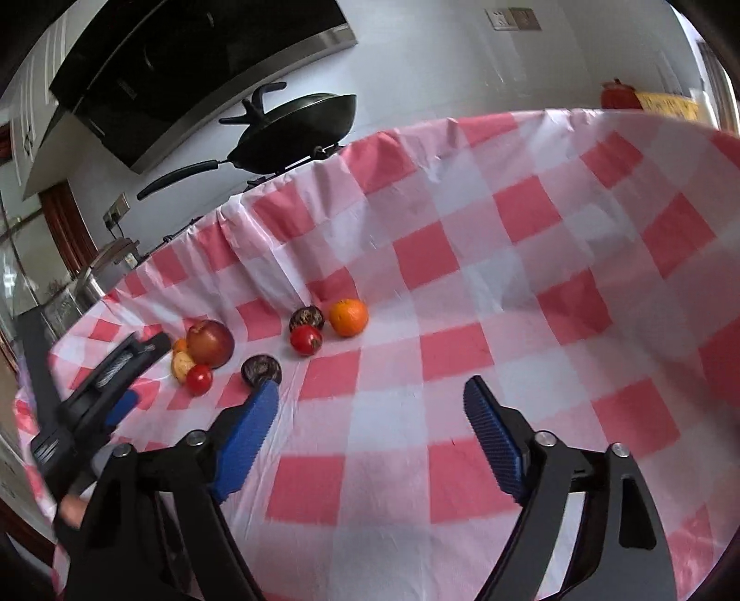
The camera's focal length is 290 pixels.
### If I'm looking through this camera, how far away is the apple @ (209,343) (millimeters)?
around 306 mm

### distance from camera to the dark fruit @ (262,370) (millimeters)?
around 259 mm

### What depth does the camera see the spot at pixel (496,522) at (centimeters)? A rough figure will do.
around 11 cm

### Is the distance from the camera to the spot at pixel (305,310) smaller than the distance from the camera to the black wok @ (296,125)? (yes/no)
yes

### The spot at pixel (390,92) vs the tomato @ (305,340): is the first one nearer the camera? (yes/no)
no

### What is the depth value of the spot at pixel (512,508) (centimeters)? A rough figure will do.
around 11 cm

